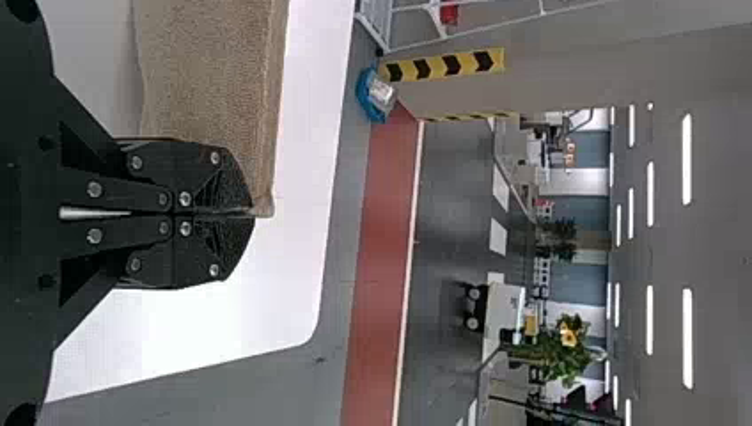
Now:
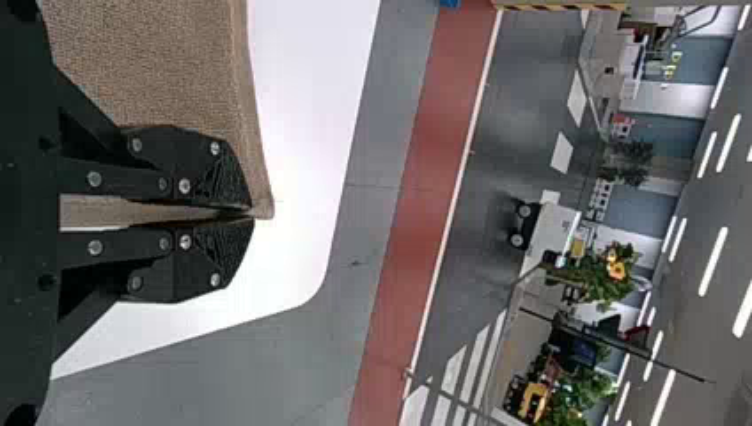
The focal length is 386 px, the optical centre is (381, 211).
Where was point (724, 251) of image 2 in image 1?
[655, 308]
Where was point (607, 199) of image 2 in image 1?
[548, 275]
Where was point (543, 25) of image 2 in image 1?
[458, 132]
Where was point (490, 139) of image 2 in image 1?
[430, 230]
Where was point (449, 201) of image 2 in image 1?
[402, 291]
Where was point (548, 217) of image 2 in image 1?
[497, 296]
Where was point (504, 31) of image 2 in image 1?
[427, 138]
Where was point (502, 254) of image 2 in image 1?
[461, 341]
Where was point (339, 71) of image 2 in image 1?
[317, 176]
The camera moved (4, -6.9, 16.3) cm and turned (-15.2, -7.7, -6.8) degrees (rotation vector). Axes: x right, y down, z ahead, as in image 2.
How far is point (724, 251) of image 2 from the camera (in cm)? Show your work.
Same point in image 1: (655, 308)
Lens distortion: small
Without the rotation = (655, 308) rotated by (15.2, 7.7, 6.8) degrees = (718, 245)
Shift in x = 718 - 724 = -6 px, too small to triangulate
Depth by eye ~ 624.8 cm
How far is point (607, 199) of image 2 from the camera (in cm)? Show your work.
Same point in image 1: (548, 275)
Lens distortion: small
Without the rotation = (548, 275) rotated by (15.2, 7.7, 6.8) degrees = (607, 196)
Shift in y = 196 - 199 = -3 px, too small to triangulate
Depth by eye ~ 1330.4 cm
